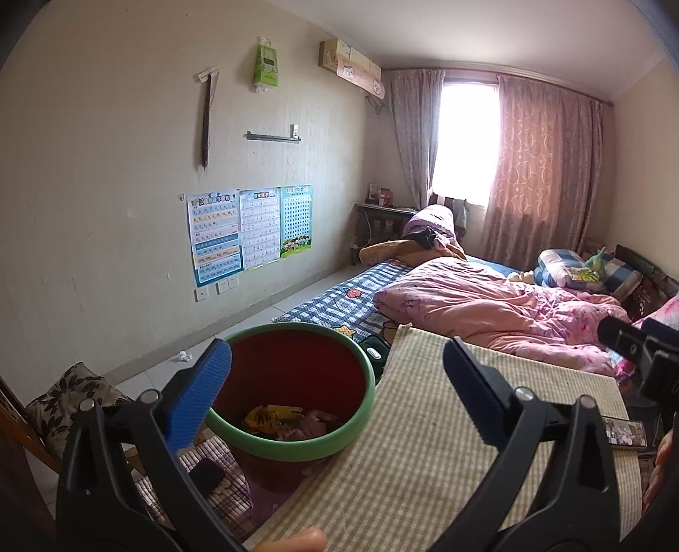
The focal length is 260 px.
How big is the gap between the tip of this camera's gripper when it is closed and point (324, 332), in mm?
294

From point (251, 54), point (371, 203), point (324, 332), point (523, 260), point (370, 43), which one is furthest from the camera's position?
point (371, 203)

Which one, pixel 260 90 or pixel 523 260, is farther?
pixel 523 260

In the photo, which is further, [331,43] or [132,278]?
[331,43]

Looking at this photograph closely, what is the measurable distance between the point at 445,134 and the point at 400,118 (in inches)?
22.28

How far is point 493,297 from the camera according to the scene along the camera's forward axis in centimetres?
111.3

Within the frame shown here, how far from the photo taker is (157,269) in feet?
4.128

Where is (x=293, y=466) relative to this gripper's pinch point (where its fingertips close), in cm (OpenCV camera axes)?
(-5.2, 20.0, 10.7)

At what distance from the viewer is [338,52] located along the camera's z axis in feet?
5.581

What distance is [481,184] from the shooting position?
8.101ft

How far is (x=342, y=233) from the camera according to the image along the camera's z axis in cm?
287.1

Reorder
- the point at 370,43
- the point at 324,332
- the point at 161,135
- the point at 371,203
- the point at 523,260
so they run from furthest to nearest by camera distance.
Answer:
the point at 371,203 → the point at 523,260 → the point at 370,43 → the point at 161,135 → the point at 324,332

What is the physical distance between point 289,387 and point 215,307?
4.812ft

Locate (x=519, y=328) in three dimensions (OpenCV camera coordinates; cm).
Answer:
(76.9, 26.3, 89.2)

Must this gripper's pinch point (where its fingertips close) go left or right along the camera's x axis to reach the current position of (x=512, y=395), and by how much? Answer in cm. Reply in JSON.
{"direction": "right", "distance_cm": 5.8}

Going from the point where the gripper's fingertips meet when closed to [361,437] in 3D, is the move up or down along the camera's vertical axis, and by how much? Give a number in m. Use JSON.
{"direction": "down", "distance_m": 0.184}

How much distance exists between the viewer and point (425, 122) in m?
2.496

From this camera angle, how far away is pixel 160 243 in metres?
1.243

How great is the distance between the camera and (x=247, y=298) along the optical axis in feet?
6.298

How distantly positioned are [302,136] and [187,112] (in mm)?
1035

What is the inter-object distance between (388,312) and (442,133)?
7.870ft

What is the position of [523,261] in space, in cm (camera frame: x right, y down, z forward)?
(205.1, -5.2, 235.4)

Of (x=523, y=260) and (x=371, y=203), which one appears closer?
(x=523, y=260)

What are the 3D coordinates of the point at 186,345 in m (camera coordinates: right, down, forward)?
(-1.029, 0.536, 1.514)

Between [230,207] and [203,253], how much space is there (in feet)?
1.168

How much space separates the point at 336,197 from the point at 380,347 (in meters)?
1.944

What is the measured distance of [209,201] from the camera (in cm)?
145.9
